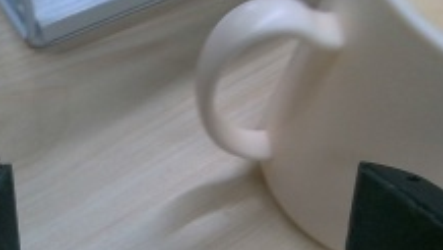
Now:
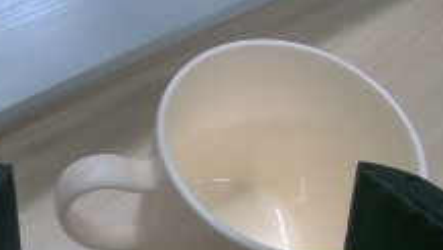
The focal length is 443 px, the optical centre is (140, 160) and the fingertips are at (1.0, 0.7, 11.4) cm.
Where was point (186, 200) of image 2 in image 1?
[417, 31]
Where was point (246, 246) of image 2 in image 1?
out of view
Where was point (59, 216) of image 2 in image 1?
[200, 98]
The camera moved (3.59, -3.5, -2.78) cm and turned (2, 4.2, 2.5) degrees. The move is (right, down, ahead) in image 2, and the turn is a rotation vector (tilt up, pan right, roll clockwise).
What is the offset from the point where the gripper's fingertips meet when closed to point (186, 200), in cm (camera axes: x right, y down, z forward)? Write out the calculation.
In image 1: (417, 31)
Lens distortion: small
With the camera's turn undone = (417, 31) rotated by (-2, -4.2, -2.5) degrees = (366, 42)
Disparity in x = 366 - 186 = 180 px
Pixels from centre = 366 - 140 = 226 px
Depth = (focal length * move right - pixels from centre * move ahead) / disparity = (443 * 3.59 - 226 * (-2.78)) / 180 = (1590.37 - (-628.28)) / 180 = 2218.65 / 180 = 12.3 cm
Right of the camera = (x - centre x) * depth / focal length = (186 - 140) * 12.3 / 443 = 1.3 cm
Down from the camera = (y - centre y) * depth / focal length = (200 - 160) * 12.3 / 443 = 1.1 cm
From the fingertips = (right, down, depth) - fingertips = (1.3, 1.1, 12.3) - (1.0, 0.7, 11.4) = (0.3, 0.4, 0.9) cm
Is that point where the fingertips would close? maybe
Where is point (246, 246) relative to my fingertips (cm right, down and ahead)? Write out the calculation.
In image 1: out of view, so can't triangulate
Depth ≈ 11.5 cm
Right of the camera = (x - centre x) * depth / focal length = (246 - 140) * 11.5 / 443 = 2.8 cm
Down from the camera = (y - centre y) * depth / focal length = (246 - 160) * 11.5 / 443 = 2.2 cm
From the fingertips = (right, down, depth) - fingertips = (2.8, 2.2, 11.5) - (1.0, 0.7, 11.4) = (1.8, 1.5, 0.1) cm
Is that point where the fingertips would close? maybe
